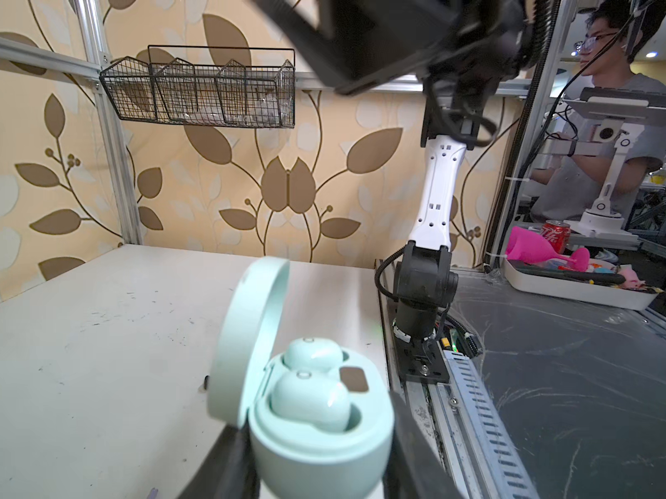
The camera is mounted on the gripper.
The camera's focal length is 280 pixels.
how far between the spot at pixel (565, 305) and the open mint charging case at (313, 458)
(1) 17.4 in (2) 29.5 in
2
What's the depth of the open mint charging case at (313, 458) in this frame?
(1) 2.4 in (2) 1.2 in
1
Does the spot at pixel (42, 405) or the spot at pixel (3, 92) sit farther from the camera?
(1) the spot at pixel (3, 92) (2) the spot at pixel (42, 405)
1
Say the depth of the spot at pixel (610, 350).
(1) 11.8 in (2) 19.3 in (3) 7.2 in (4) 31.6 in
2
